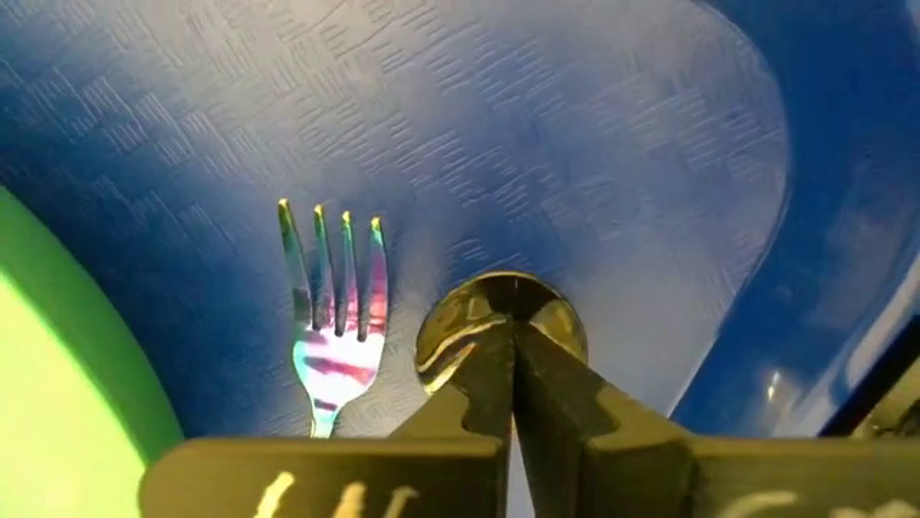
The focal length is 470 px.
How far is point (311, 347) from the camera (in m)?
0.12
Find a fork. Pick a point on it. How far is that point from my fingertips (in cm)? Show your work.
Where the fingertips would meet: pixel (507, 341), depth ≈ 10.9 cm
Fork: pixel (337, 347), depth ≈ 12.1 cm
Ahead = object depth − fingertip depth = 12.1 − 10.9 = 1.2 cm
Right of the fingertips ≈ -4.3 cm
Down from the fingertips ≈ 0.4 cm
Straight-line distance = √(ahead² + right² + down²) = √(1.2² + (-4.3)² + 0.4²) = 4.5 cm
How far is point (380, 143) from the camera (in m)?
0.10
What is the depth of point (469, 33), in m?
0.09
